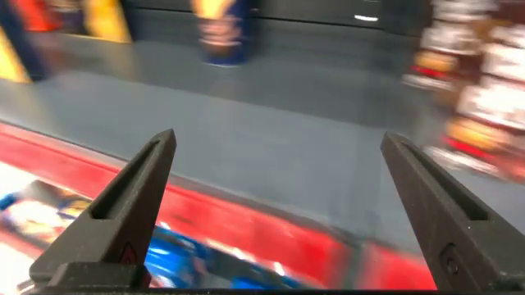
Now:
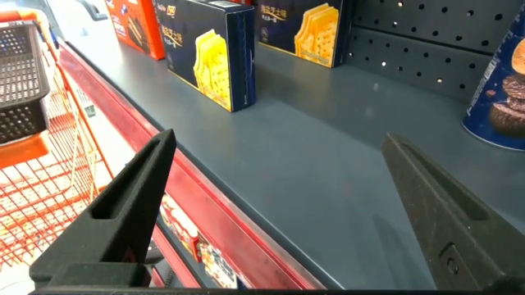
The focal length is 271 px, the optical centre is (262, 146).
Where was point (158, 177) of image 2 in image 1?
on the gripper
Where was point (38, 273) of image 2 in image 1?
on the gripper
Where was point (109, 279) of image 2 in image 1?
on the gripper
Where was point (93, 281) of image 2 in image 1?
on the gripper
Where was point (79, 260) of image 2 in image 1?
on the gripper
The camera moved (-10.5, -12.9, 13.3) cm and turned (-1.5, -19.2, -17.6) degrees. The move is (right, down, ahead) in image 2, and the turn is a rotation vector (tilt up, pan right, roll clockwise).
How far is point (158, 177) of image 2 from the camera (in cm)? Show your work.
Match in image 1: it moves with the camera, so can't triangulate
Estimated depth ≈ 10.0 cm
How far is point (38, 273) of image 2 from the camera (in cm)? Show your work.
Match in image 1: it moves with the camera, so can't triangulate
Estimated depth ≈ 6.0 cm
